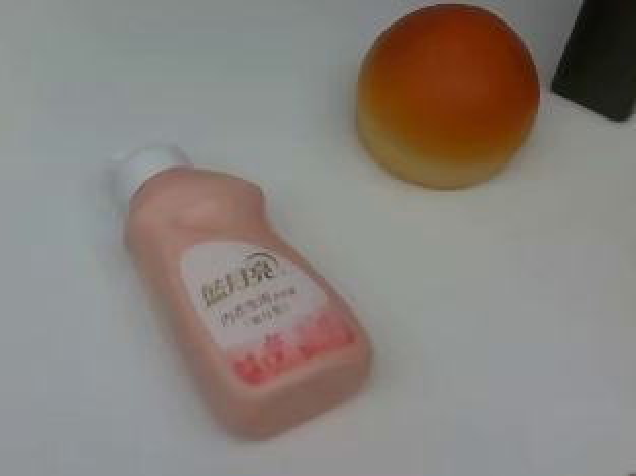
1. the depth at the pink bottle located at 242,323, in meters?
0.41 meters
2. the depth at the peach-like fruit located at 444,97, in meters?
0.45 meters
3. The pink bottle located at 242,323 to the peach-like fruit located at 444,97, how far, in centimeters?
12 centimeters
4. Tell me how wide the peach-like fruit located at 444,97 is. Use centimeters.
7 centimeters
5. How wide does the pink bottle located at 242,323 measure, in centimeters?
5 centimeters
